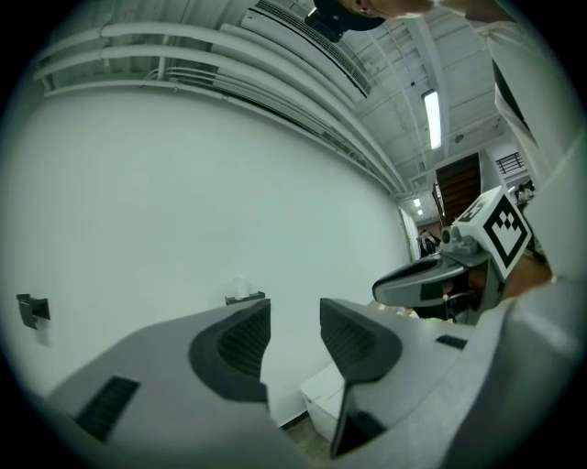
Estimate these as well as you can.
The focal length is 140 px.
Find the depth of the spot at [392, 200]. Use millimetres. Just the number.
3418
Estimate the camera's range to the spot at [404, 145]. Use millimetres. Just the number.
1800
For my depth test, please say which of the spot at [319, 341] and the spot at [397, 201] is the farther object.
spot at [397, 201]
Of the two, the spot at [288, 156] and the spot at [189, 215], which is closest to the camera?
spot at [189, 215]
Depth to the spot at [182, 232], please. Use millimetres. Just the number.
510
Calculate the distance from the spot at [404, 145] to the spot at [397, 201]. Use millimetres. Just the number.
2477
